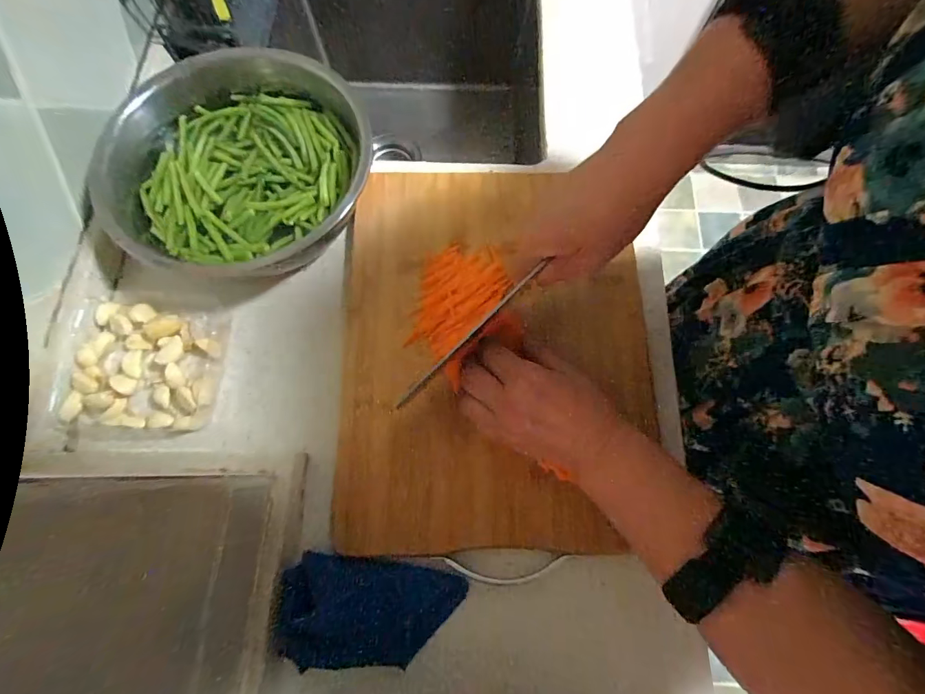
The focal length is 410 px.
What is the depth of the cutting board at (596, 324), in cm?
40.8
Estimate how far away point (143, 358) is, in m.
0.39
